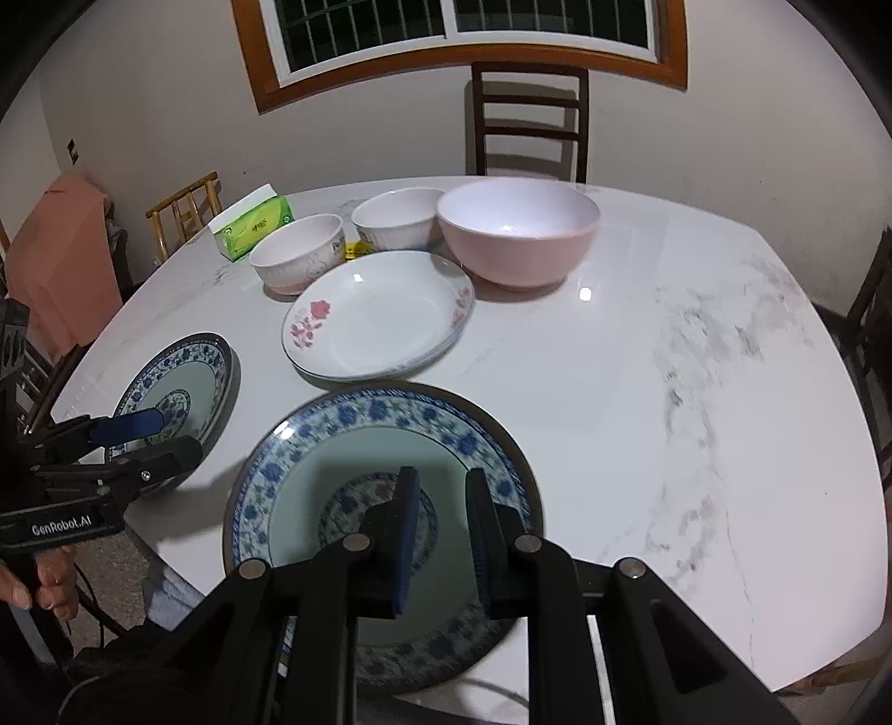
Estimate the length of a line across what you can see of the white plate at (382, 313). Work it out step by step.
True size ≈ 16.9 cm
Edge pixels: (285, 351), (470, 281)
Apparent size = √((470 − 285)² + (351 − 281)²) = 198 px
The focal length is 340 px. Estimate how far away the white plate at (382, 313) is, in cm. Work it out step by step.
Depth = focal length × true size ÷ apparent size = 340 × 16.9 ÷ 198 = 29.0 cm
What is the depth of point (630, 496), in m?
0.183
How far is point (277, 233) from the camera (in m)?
0.356
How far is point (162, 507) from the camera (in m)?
0.210
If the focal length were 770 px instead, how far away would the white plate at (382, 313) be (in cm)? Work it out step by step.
Depth = focal length × true size ÷ apparent size = 770 × 16.9 ÷ 198 = 65.7 cm
